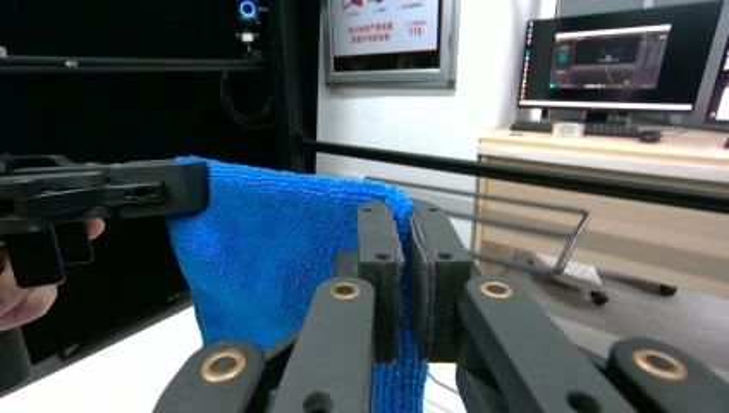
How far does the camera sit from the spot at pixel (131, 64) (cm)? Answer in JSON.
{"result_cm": 110.0}

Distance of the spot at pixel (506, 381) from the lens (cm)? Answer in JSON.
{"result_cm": 5.6}

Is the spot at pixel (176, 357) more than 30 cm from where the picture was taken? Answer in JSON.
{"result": true}

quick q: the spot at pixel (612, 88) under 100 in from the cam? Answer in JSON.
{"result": true}

